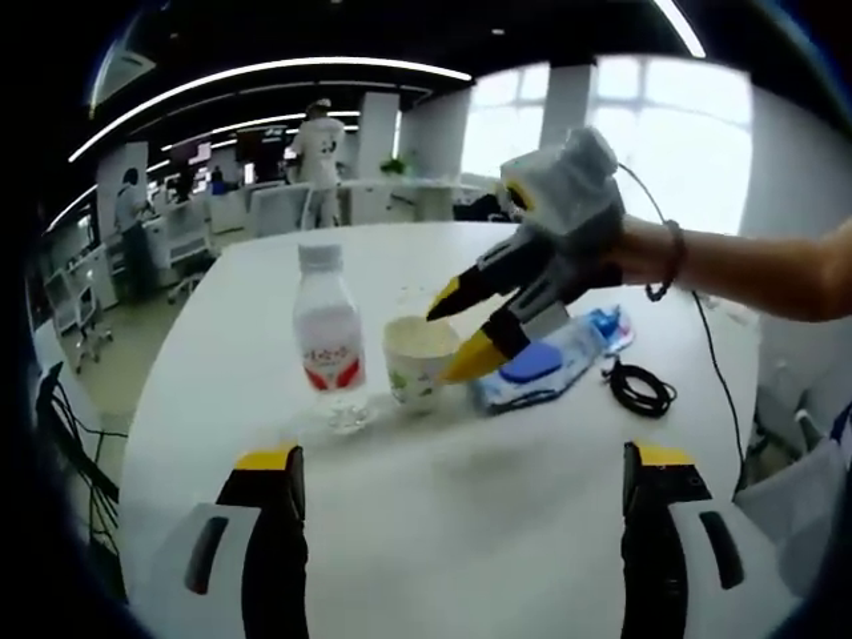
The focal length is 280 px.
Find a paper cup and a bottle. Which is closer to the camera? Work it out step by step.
Paper cup: pixel (421, 346), depth ≈ 27.3 cm
Bottle: pixel (326, 320), depth ≈ 18.2 cm
Depths: 18.2 < 27.3
Closer: bottle
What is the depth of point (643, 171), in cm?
179.8
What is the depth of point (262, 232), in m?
1.211
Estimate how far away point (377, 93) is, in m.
4.071
